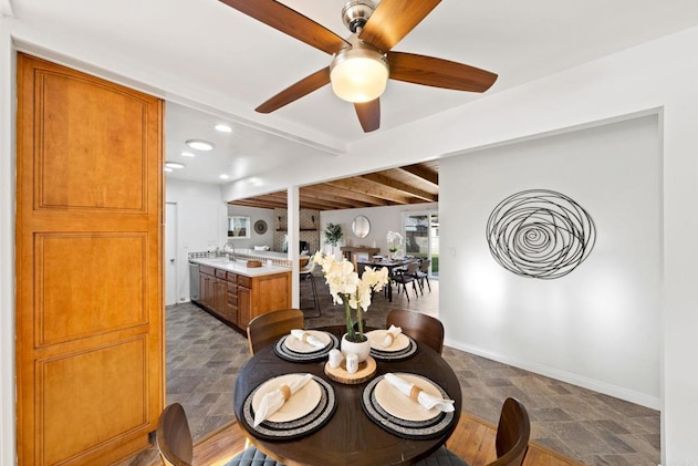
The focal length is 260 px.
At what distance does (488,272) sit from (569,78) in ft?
6.20

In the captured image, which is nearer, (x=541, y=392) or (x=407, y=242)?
(x=541, y=392)

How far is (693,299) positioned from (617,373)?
1233 mm

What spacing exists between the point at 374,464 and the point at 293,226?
3640mm

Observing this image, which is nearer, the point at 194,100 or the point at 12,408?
the point at 12,408

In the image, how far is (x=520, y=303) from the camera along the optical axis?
108 inches

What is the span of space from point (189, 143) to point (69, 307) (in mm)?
2181

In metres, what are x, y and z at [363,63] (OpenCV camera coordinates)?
(0.06, -0.72, 1.12)

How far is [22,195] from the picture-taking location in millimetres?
1363

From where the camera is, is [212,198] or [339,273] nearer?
[339,273]

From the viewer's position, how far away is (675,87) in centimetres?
152

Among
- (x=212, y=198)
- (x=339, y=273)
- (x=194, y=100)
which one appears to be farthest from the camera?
(x=212, y=198)

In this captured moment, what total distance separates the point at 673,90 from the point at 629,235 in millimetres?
1202

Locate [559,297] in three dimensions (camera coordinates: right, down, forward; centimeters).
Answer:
(203, 62, 253)

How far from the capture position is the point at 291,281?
416 centimetres

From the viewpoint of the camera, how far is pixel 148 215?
5.88 feet

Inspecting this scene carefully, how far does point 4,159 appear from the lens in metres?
1.29

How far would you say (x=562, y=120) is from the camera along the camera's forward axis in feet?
6.19

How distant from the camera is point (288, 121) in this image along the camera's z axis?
8.77 ft

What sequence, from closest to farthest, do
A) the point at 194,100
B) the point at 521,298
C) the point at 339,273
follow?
the point at 339,273
the point at 194,100
the point at 521,298

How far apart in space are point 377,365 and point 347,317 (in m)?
0.32

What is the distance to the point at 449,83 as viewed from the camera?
1411 mm

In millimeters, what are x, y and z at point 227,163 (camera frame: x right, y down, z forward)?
(-1861, -1064, 4011)
